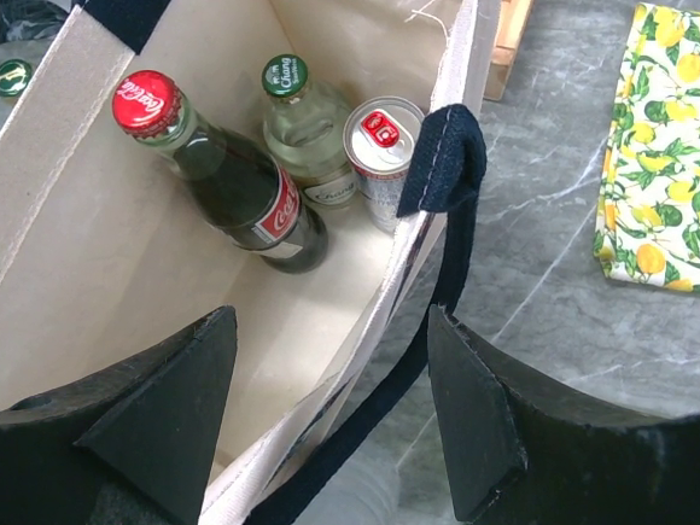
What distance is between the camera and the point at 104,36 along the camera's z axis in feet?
0.646

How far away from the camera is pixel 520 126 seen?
41.3 cm

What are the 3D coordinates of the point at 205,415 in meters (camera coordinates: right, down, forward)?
(-0.036, 0.038, 0.119)

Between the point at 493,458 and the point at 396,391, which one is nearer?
the point at 493,458

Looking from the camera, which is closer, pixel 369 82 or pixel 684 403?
pixel 369 82

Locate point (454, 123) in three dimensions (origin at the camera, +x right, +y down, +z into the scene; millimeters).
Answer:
(33, -44, 151)

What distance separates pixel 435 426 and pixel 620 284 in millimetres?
185

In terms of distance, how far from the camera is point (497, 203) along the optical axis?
402 mm

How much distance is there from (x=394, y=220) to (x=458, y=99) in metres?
0.204

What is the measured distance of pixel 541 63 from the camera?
421 mm

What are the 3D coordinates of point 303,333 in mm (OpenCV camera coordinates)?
(-39, 60, 403)

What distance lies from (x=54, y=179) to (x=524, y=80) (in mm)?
377

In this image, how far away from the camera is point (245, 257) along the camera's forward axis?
1.362 feet

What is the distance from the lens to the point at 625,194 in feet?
1.241

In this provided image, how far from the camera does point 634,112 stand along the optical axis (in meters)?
0.392

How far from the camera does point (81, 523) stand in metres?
0.068

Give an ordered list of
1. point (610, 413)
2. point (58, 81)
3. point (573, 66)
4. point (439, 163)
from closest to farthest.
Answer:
point (610, 413) < point (439, 163) < point (58, 81) < point (573, 66)

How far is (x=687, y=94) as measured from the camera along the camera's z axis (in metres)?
0.389

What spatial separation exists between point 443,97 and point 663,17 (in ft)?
1.164

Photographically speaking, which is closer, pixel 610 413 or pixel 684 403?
pixel 610 413

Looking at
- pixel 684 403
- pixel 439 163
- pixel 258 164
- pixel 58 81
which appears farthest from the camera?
pixel 684 403

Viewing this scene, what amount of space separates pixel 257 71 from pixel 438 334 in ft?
0.745

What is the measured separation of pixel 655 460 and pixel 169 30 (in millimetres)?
244
